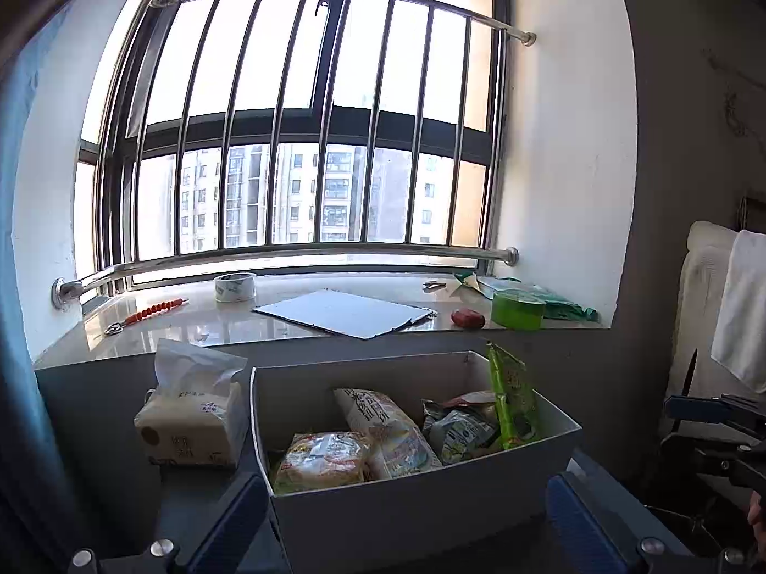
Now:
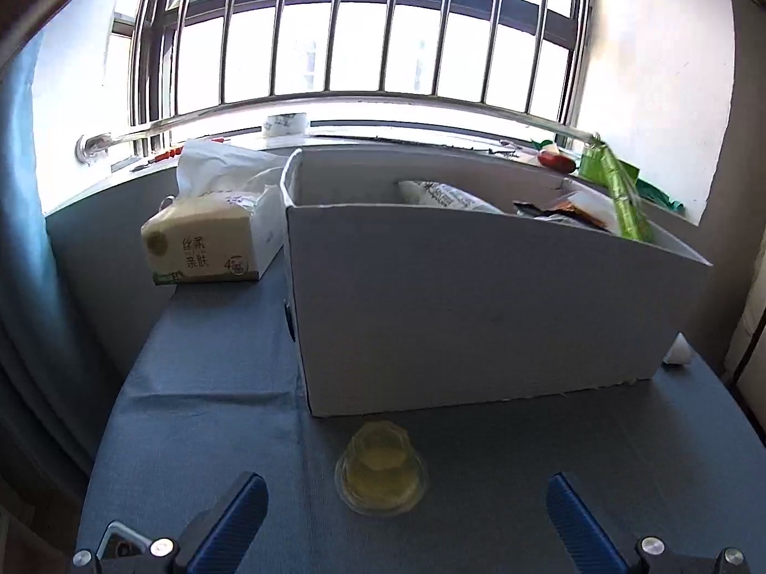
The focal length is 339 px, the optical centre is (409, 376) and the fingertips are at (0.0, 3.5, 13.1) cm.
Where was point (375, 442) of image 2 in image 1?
out of view
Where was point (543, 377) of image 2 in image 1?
[449, 540]
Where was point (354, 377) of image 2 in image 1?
[322, 563]
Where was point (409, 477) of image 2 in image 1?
out of view
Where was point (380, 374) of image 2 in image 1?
[338, 560]
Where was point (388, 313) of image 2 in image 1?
[336, 535]
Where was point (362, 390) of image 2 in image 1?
[328, 568]
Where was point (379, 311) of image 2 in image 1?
[331, 535]
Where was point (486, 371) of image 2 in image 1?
[407, 547]
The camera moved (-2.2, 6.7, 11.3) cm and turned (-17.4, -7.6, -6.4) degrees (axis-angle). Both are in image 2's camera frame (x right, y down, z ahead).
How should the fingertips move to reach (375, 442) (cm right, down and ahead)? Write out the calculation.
Same point in image 1: out of view, so can't triangulate
Depth by eye ≈ 15.7 cm
Right of the camera = (x − centre x) × depth / focal length = (375 − 409) × 15.7 / 339 = -1.6 cm
Down from the camera = (y − centre y) × depth / focal length = (442 − 376) × 15.7 / 339 = 3.1 cm
From the fingertips = (right, down, depth) − fingertips = (-1.6, 3.1, 15.7) − (0.0, 3.5, 13.1) = (-1.6, -0.4, 2.6) cm
Between the fingers? no
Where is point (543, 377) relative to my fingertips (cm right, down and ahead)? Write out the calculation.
Same point in image 1: (449, 540)
Lens distortion: too large to triangulate
Depth by eye ≈ 20.7 cm
Right of the camera ≈ 8.7 cm
Down from the camera ≈ 0.0 cm
From the fingertips = (right, down, depth) − fingertips = (8.7, 0.0, 20.7) − (0.0, 3.5, 13.1) = (8.7, -3.5, 7.6) cm
Between the fingers? no
